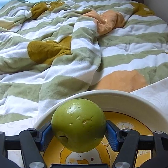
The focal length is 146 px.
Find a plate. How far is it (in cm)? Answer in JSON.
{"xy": [128, 97], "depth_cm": 18.2}
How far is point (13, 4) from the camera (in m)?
0.821
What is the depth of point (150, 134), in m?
0.175
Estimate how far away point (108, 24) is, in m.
0.640
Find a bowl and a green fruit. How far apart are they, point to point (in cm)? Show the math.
Bowl: pixel (148, 102), depth: about 17.4 cm
Green fruit: pixel (79, 126), depth: about 11.7 cm
Offset across the image: about 9.0 cm
Depth offset = 17.4 - 11.7 = 5.7 cm
Distance = sqrt(offset across the image^2 + depth offset^2) = sqrt(9.0^2 + 5.7^2) = 10.7 cm
